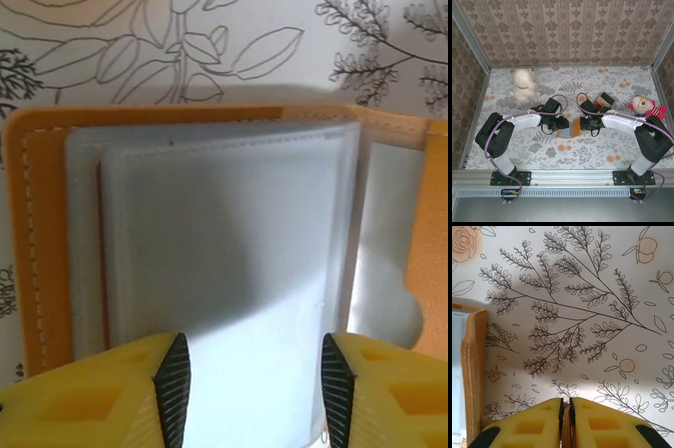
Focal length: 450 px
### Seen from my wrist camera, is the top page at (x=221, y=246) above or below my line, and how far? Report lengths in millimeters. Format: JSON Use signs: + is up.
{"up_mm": 19}

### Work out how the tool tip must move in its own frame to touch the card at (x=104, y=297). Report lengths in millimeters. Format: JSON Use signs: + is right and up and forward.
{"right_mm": -30, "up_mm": 14, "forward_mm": 0}

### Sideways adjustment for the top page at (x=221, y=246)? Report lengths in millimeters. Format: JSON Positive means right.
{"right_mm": -7}

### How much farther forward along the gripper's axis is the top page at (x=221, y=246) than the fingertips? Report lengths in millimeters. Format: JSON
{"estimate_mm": 11}

